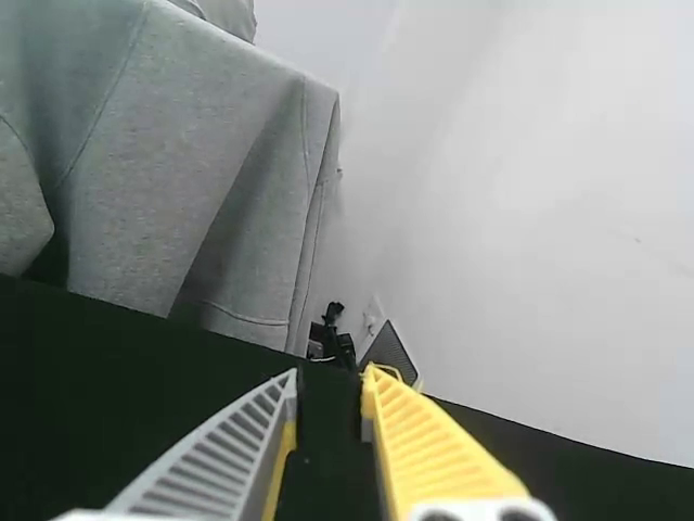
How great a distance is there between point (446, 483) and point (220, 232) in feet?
1.960

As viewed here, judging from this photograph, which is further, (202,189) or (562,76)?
(562,76)

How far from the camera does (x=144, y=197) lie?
52.6 cm

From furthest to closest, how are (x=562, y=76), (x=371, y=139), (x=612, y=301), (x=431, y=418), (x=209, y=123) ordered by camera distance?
(x=371, y=139) > (x=562, y=76) > (x=612, y=301) > (x=209, y=123) > (x=431, y=418)

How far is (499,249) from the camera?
116.3cm

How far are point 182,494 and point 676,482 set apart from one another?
0.711 meters

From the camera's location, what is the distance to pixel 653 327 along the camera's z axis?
771 mm

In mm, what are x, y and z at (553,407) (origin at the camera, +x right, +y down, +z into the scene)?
(385, 266, 873)

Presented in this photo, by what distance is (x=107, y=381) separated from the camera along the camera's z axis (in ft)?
1.104

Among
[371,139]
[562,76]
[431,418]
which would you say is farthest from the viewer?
[371,139]

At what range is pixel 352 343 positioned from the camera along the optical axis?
5.276ft

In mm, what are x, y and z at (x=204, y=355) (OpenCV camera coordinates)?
(-106, 81, 402)

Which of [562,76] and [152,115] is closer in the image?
[152,115]

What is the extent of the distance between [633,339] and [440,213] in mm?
730

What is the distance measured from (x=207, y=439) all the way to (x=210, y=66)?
0.489 meters

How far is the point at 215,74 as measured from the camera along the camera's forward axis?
51.9 centimetres

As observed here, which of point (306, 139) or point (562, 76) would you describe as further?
point (562, 76)

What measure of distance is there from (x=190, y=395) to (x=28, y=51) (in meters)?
0.362

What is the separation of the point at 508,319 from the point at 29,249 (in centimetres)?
88.1

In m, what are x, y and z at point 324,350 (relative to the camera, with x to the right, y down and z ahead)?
(-0.033, 0.311, 1.634)

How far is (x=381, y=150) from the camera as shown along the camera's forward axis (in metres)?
1.690

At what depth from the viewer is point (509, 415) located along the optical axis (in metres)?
0.953

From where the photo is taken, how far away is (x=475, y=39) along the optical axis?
1.590 metres
